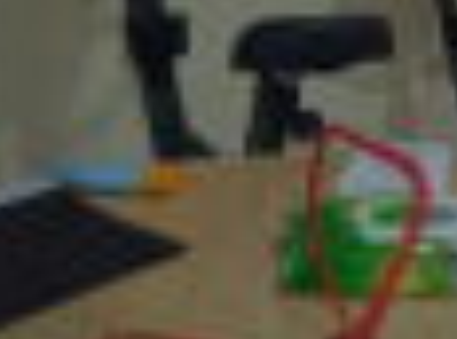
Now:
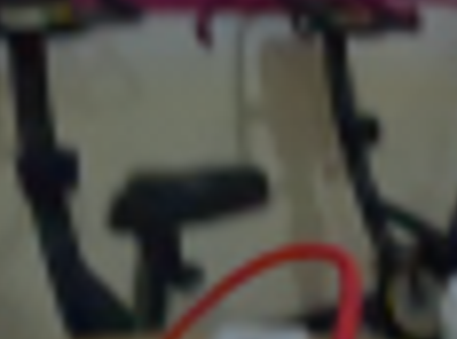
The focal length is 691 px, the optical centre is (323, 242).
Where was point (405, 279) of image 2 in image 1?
out of view
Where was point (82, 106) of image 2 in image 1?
out of view
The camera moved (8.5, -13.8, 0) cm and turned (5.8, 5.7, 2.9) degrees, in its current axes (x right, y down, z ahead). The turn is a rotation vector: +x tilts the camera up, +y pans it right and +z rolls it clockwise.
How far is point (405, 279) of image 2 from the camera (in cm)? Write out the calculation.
Same point in image 1: out of view, so can't triangulate
Estimated depth ≈ 229.8 cm
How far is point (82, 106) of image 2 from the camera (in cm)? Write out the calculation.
Same point in image 1: out of view, so can't triangulate
Estimated depth ≈ 203.4 cm
